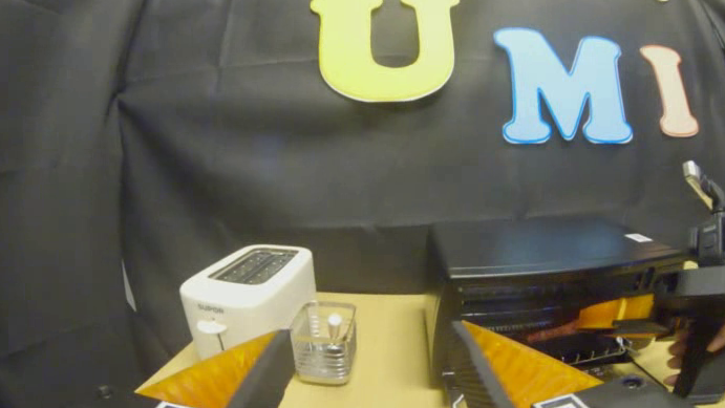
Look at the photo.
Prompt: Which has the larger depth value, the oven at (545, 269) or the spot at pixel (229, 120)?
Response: Looks like the spot at pixel (229, 120).

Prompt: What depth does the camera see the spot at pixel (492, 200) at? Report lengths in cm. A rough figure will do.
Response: 71 centimetres from the camera.

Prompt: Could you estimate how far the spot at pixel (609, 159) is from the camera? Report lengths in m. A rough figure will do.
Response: Roughly 0.67 metres.

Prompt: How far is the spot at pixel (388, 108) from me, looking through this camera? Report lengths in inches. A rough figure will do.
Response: Maybe 27 inches.

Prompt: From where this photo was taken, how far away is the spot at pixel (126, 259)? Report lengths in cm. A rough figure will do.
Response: About 70 centimetres from the camera.

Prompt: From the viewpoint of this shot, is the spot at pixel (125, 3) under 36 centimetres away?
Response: No

